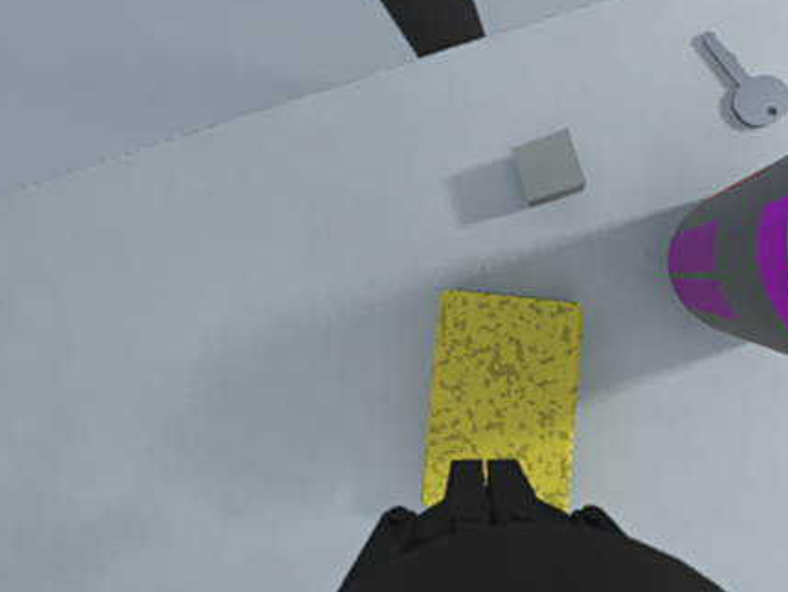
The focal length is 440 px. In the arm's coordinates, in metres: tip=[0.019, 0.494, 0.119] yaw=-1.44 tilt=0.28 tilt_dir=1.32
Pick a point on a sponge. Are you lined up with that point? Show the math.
Sponge: at (504, 388)
Where the gripper would land: (514, 402)
Gap right in the picture ≈ -0.004 m
Gap up in the picture ≈ 0.006 m
Picture right, in the arm's axes = (cos(yaw), sin(yaw)) = (cos(-1.44), sin(-1.44)) = (0.130, -0.991)
Picture up, in the arm's axes = (-sin(yaw), cos(yaw)) = (0.991, 0.130)
Move = gap right × picture right + gap up × picture up = -0.004 × (0.130, -0.991) + 0.006 × (0.991, 0.130) = (0.005, 0.005) m
Target = tip + move = (0.019, 0.494) + (0.005, 0.005) = (0.024, 0.499) m
Length of the move = √(0.005² + 0.005²) = 0.007 m
Lined up (within 0.02 m)? 0.007 < 0.02, so yes
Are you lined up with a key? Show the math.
Key: at (750, 89)
Where the gripper would land: (514, 402)
Gap right in the picture ≈ 0.104 m
Gap up in the picture ≈ 0.140 m
Picture right, in the arm's axes = (cos(yaw), sin(yaw)) = (cos(-1.44), sin(-1.44)) = (0.130, -0.991)
Picture up, in the arm's axes = (-sin(yaw), cos(yaw)) = (0.991, 0.130)
Move = gap right × picture right + gap up × picture up = 0.104 × (0.130, -0.991) + 0.140 × (0.991, 0.130) = (0.152, -0.085) m
Target = tip + move = (0.019, 0.494) + (0.152, -0.085) = (0.171, 0.409) m
Length of the move = √(0.152² + (-0.085)²) = 0.174 m
Lined up (within 0.02 m)? 0.174 ≥ 0.02, so no
